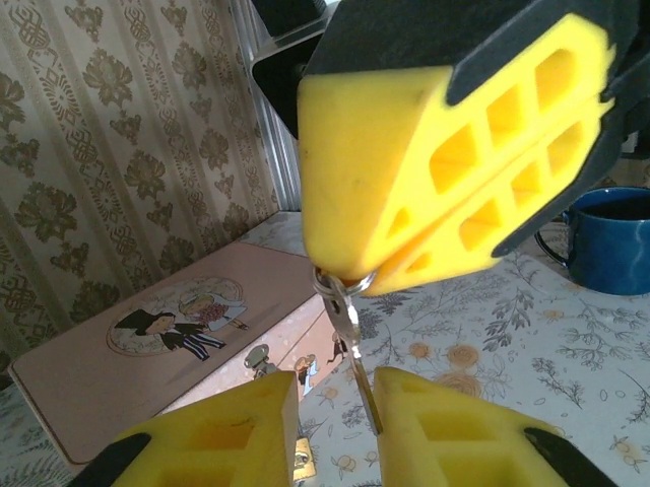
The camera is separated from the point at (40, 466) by 32.7cm.
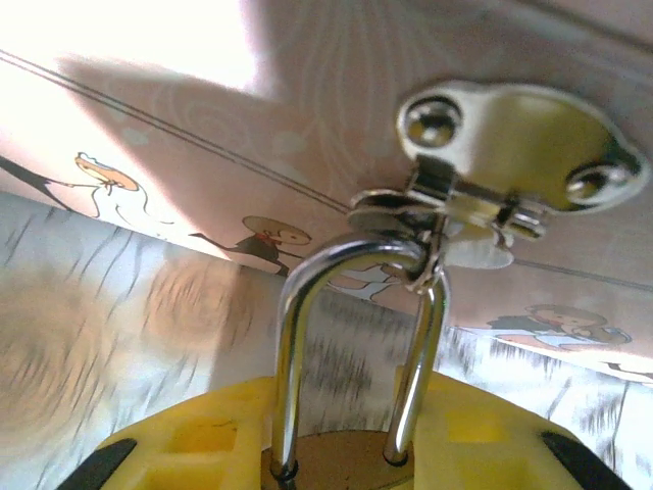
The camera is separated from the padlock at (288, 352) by 6.7cm.
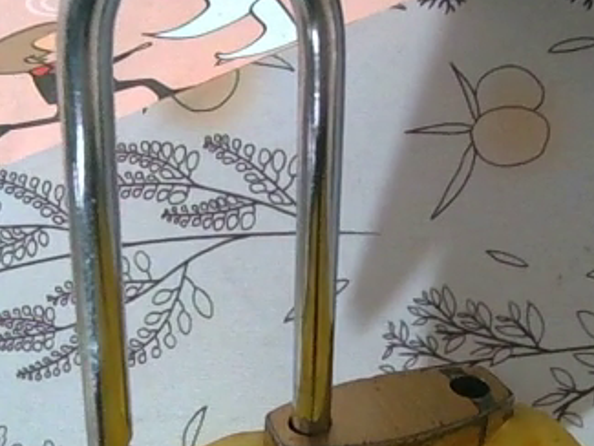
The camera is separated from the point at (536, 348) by 9.9cm.
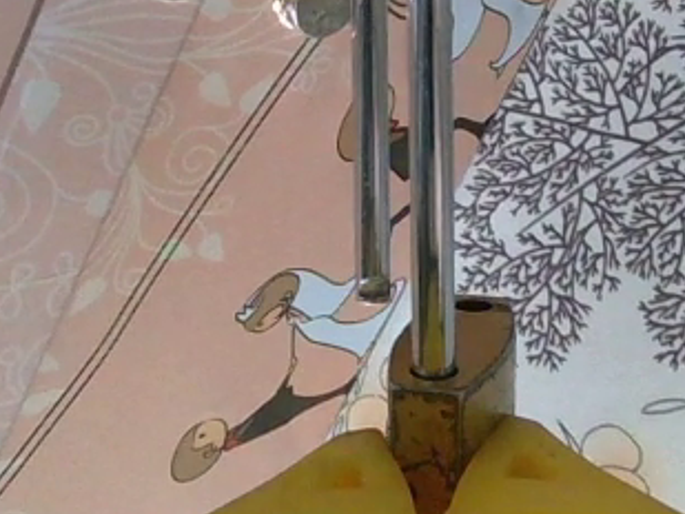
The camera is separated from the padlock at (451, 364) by 8.9cm.
